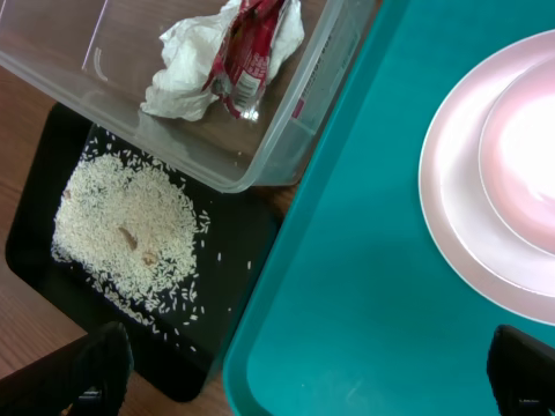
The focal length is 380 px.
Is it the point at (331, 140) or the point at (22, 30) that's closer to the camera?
The point at (331, 140)

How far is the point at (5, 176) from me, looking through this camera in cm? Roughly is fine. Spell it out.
Forty-nine centimetres

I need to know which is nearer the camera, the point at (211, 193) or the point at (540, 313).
The point at (540, 313)

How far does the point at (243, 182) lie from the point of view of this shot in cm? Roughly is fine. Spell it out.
Twenty-three centimetres

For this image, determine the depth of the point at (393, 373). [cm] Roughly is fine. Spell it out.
Twenty-eight centimetres

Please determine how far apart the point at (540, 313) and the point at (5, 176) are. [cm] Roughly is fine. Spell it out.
Fifty-seven centimetres

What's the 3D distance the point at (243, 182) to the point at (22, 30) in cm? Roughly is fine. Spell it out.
Thirty centimetres

